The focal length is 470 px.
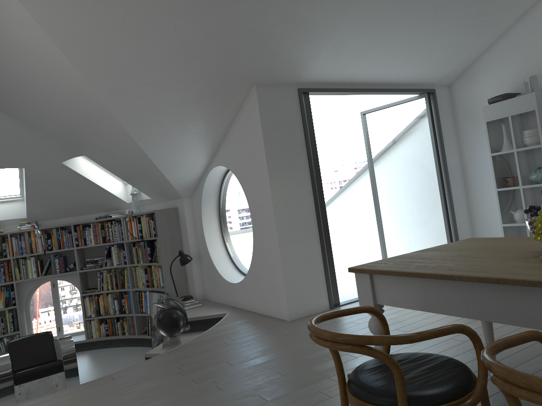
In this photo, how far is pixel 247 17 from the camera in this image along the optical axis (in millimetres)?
3972

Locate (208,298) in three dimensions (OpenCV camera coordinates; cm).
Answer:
(-88, 154, 659)

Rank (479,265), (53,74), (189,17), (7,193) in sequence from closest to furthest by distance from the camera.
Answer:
(479,265), (189,17), (53,74), (7,193)

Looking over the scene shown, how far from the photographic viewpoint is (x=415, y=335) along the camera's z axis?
149cm

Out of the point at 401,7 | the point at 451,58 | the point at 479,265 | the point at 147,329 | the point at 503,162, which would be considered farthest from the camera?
the point at 503,162

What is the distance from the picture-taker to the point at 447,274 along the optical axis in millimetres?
1932

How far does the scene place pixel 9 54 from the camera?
4.04 m

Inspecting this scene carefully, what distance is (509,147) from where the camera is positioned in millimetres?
24152

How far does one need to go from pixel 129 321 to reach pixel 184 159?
3212 millimetres

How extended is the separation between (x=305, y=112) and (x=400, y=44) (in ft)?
4.13

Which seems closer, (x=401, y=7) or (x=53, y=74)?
(x=53, y=74)

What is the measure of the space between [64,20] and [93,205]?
4.79 meters

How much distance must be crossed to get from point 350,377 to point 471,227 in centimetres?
507

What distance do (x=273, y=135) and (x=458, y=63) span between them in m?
2.74

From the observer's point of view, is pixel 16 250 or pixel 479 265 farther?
pixel 16 250

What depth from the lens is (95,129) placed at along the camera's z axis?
16.9ft

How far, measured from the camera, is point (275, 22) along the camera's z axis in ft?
13.6

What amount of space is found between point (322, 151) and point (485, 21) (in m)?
15.6

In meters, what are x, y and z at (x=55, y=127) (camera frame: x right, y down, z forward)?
(-2.60, -0.74, 5.66)

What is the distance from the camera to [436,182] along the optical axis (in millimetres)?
26101

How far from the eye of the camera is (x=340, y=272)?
7.32 meters

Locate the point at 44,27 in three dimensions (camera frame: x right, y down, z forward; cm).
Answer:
(-163, -117, 338)
